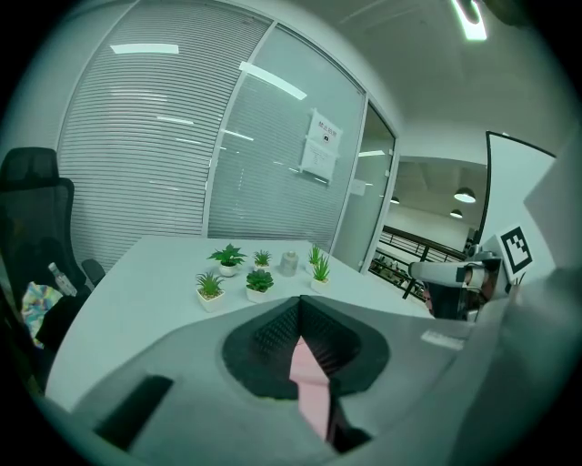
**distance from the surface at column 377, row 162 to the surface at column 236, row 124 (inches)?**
68.1

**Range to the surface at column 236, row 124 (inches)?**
24.4

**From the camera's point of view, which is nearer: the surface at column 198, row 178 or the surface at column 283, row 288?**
surface at column 283, row 288

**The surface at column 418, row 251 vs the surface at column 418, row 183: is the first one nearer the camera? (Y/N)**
Y

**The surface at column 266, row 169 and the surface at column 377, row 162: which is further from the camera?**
surface at column 377, row 162

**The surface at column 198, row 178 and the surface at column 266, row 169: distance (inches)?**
15.6

